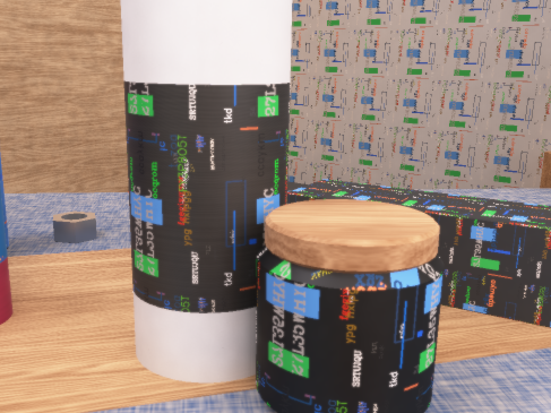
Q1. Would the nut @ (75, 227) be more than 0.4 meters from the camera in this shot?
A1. Yes.

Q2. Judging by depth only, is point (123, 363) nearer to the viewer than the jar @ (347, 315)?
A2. No.

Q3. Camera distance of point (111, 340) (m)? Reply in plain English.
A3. It's 0.375 meters away.

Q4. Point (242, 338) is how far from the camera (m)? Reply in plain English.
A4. Close to 0.328 meters.

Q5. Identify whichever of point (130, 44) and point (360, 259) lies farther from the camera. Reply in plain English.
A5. Point (130, 44), I'd say.

